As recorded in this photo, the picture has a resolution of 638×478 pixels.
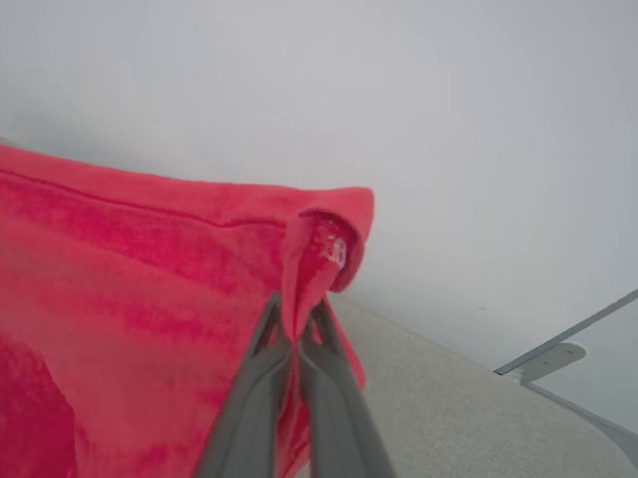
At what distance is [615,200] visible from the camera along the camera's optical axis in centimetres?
38.4

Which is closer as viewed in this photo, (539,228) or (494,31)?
(494,31)

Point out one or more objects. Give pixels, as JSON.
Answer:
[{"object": "garment", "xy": [39, 288]}]

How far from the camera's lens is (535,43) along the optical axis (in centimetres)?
30.4

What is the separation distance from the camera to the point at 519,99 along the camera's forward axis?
340 mm

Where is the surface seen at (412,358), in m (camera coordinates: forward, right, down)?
(0.420, 0.104, 0.135)

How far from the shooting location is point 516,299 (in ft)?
1.73

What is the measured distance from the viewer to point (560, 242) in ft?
1.44

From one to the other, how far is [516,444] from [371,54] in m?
0.42

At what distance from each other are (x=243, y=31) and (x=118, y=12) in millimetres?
159

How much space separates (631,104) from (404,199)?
0.22 metres

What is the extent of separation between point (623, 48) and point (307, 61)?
26.0 cm

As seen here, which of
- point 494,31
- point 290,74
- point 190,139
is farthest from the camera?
point 190,139

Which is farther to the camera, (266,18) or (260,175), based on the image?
(260,175)

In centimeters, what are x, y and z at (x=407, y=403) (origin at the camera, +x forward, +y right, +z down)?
(38.4, 9.1, 17.0)

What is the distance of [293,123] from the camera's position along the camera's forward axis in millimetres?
430

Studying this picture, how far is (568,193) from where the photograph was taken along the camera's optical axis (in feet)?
1.29

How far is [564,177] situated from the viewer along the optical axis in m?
0.38
